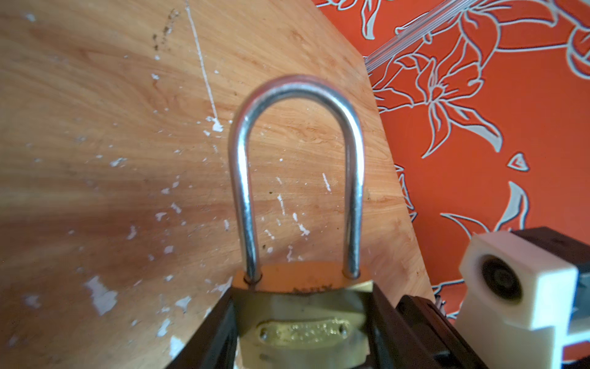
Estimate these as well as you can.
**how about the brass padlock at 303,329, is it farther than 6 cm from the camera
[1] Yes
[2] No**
1

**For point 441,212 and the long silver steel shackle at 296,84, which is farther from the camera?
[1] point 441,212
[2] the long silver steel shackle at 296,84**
1

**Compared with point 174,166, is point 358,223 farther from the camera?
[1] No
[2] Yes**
1

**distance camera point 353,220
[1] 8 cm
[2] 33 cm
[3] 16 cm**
1

